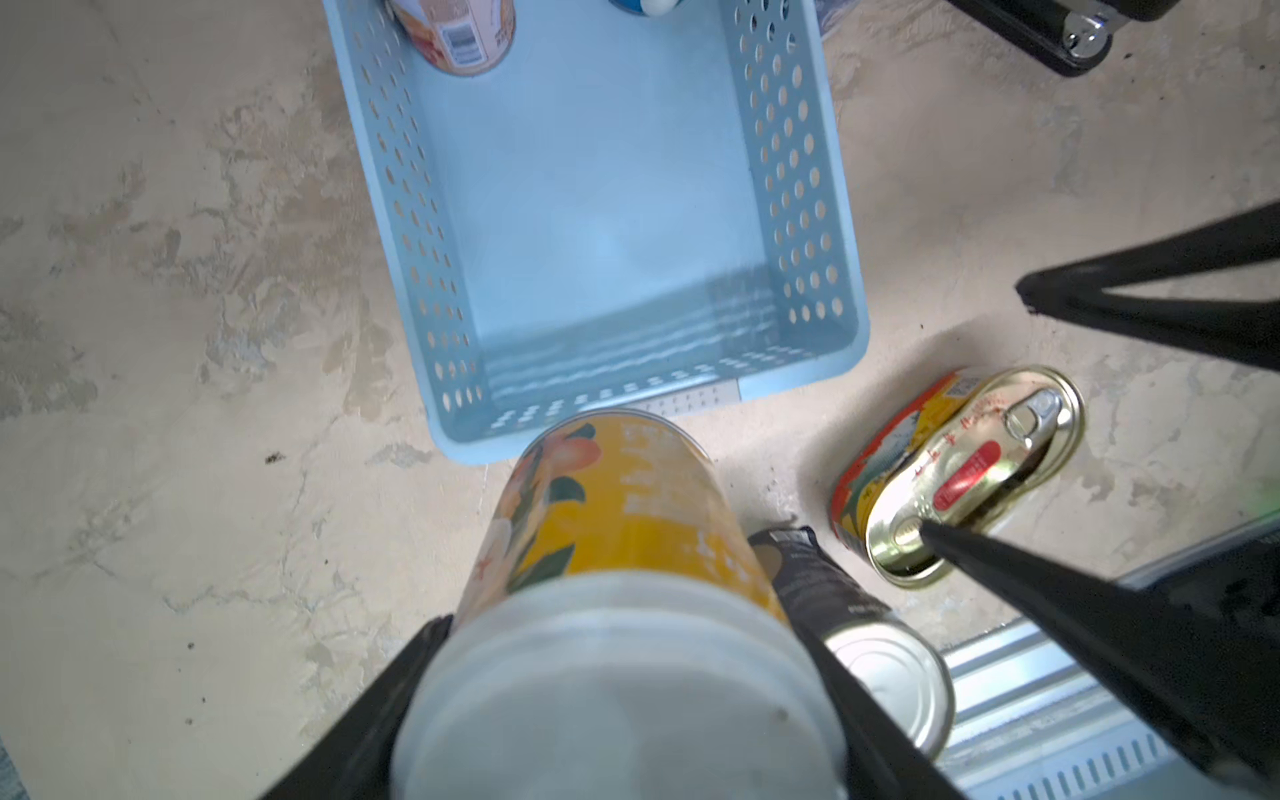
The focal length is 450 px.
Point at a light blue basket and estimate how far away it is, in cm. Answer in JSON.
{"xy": [611, 201], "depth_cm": 27.8}
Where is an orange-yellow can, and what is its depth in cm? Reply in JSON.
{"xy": [602, 521], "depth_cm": 7.4}
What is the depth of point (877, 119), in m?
0.281
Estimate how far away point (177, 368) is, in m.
0.280
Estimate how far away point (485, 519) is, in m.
0.292
